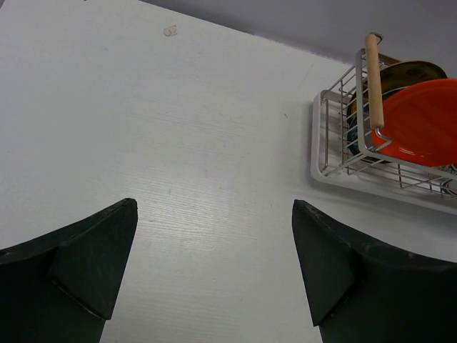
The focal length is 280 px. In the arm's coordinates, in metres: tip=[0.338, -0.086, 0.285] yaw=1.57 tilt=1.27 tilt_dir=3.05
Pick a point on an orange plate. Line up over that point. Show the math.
Orange plate: pixel (419, 113)
Spot straight below the gripper: (165, 252)
Gap right in the image ≈ 0.310 m
Gap up in the image ≈ 0.173 m
Image right, in the arm's axes = (cos(yaw), sin(yaw)) = (cos(1.57), sin(1.57)) = (0.001, 1.000)
Image up, in the arm's axes = (-sin(yaw), cos(yaw)) = (-1.000, 0.001)
Move = gap right × image right + gap up × image up = 0.310 × (0.001, 1.000) + 0.173 × (-1.000, 0.001) = (-0.173, 0.310) m
Goal = tip + move = (0.338, -0.086) + (-0.173, 0.310) = (0.165, 0.224) m
Distance to move = √((-0.173)² + 0.310²) = 0.355 m
Lined up before moving (within 0.02 m)? 0.355 ≥ 0.02, so no
